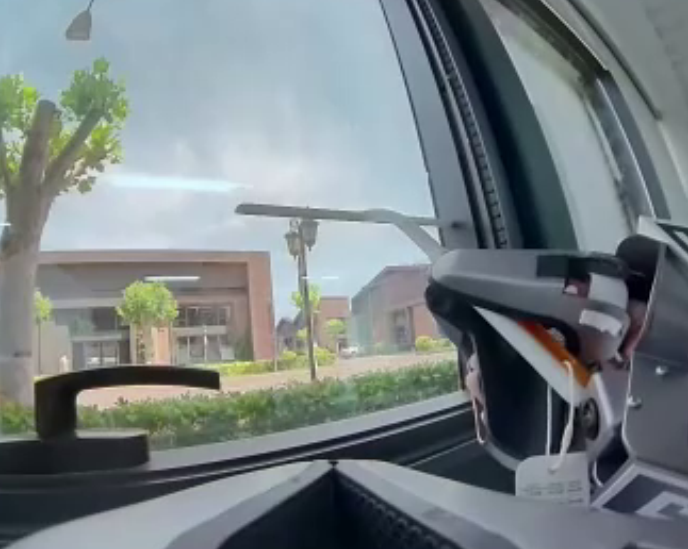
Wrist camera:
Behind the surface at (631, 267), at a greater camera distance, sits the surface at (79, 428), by 0.032 metres.
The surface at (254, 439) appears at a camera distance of 0.226 metres.
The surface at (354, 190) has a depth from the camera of 0.370 metres.
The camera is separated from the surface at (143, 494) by 0.143 metres.
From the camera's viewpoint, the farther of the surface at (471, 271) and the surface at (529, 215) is the surface at (529, 215).
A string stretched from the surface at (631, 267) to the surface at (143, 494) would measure 0.293 metres.
